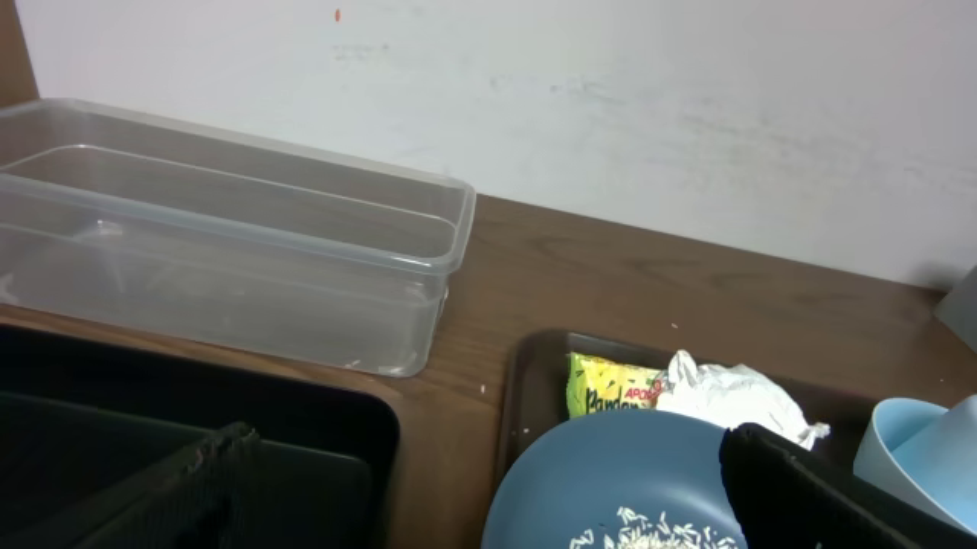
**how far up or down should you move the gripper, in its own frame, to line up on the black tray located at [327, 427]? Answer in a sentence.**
The up/down offset of the black tray located at [327, 427] from the tool axis, in the gripper frame, is 0.119m down.

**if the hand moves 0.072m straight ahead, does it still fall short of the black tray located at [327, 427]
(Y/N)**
Y.

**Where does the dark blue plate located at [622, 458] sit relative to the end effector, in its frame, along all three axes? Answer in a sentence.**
0.075m to the right, 0.145m down and 0.137m forward to get there.

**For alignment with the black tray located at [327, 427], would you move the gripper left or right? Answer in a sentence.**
It's left for the black tray located at [327, 427].

